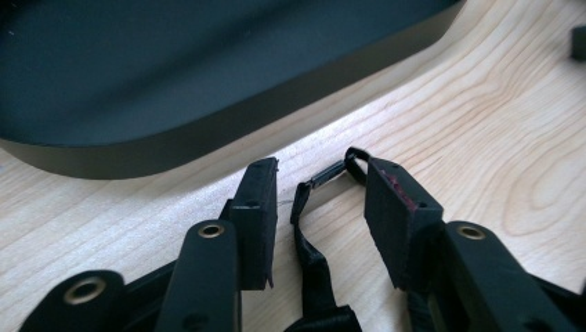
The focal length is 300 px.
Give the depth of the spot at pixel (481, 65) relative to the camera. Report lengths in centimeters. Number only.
18.1
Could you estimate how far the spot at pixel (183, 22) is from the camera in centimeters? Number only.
17.1
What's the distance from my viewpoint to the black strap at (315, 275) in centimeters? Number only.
11.4
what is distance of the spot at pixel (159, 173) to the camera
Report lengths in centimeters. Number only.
13.3
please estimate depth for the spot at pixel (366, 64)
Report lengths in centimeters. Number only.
15.4
